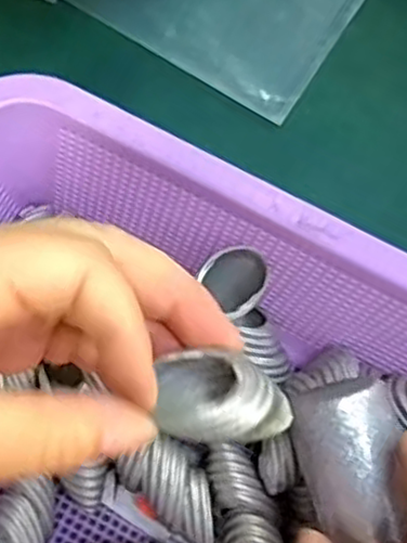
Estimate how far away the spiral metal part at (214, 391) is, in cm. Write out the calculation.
Endpoints: (153, 412), (292, 413)
True size ≈ 3.9 cm
Size in the image = √((292 - 153)² + (413 - 412)²) = 139 px
Focal length ≈ 730 px
Distance = focal length · true size / size in the image = 730 · 3.9 / 139 = 20.5 cm
